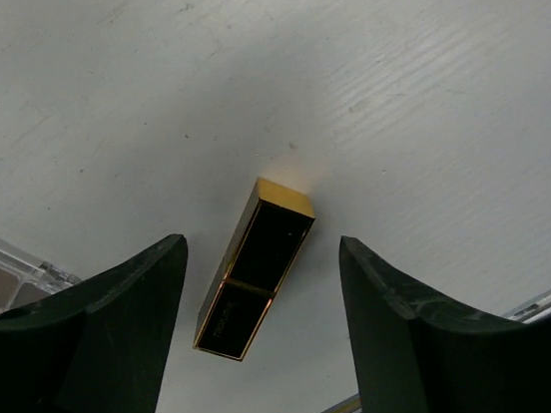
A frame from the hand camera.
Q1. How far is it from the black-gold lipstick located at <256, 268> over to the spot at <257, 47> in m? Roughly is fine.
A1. 0.08

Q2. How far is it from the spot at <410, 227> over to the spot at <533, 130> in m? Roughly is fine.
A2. 0.06

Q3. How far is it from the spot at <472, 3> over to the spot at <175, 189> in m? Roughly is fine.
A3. 0.13

